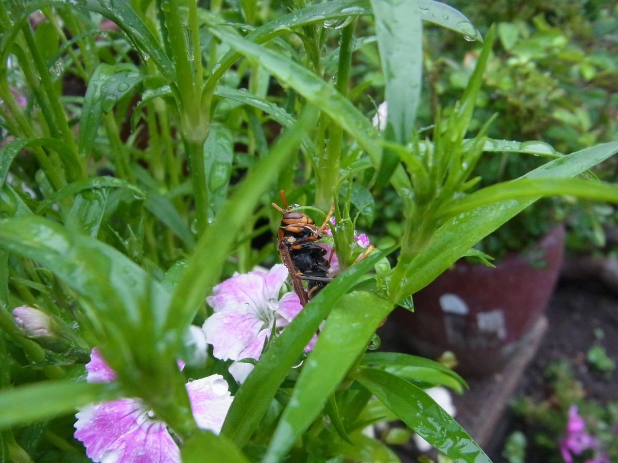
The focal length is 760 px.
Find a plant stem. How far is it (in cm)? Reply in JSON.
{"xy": [336, 130], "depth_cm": 18.2}
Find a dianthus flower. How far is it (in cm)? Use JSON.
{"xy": [248, 315], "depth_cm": 17.8}
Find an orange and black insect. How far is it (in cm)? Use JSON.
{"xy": [302, 250], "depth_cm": 17.8}
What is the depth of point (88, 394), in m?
0.116
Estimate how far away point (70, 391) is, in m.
0.115
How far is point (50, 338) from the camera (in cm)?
15.6
